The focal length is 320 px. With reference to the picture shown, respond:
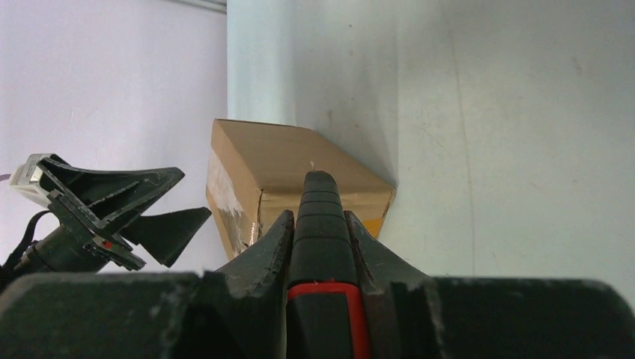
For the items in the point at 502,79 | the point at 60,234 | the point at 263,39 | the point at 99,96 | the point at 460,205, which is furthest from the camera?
the point at 99,96

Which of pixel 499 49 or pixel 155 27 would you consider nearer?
pixel 499 49

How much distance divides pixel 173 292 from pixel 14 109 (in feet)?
2.865

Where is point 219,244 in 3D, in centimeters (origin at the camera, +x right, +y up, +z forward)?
(-26.4, -17.0, 84.3)

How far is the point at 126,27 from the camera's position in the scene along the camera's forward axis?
758 millimetres

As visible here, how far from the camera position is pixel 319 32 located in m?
0.389

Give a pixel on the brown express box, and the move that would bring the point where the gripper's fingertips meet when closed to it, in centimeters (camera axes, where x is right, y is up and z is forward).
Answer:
(299, 158), offset (-1.7, 3.6, 13.3)

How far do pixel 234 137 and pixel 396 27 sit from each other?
172mm

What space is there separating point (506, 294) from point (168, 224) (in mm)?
398

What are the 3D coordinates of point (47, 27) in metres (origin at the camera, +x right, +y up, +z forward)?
(-0.584, 0.327, 0.682)

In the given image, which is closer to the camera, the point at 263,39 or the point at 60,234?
the point at 60,234

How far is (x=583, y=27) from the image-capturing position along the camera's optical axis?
0.510ft

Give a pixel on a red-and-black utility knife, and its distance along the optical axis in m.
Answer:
(322,217), 0.115 m

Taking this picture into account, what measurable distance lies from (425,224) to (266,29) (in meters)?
0.469

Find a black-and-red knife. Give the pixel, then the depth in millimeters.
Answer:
(321, 262), 89 millimeters

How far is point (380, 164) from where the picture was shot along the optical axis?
288 millimetres

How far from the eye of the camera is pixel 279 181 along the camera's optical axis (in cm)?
23.0

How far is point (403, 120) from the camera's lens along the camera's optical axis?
264 millimetres

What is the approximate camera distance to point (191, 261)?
0.806 meters

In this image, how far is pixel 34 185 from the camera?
0.989 ft
